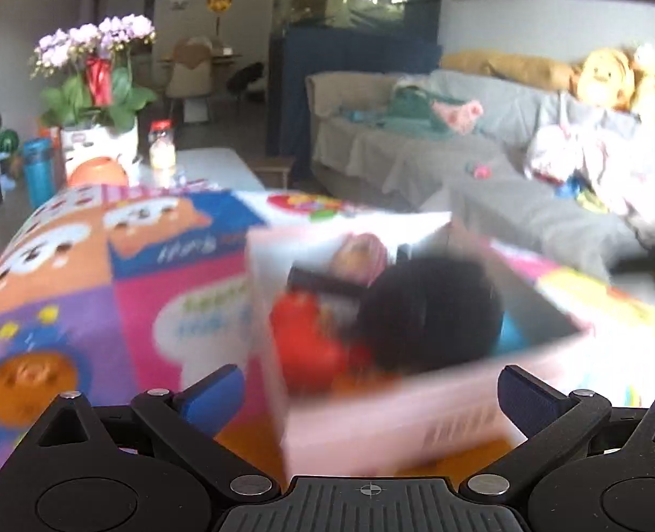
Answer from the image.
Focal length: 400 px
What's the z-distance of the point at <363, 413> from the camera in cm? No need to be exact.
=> 18
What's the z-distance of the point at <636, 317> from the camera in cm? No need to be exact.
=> 32
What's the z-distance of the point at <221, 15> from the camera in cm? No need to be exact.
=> 420
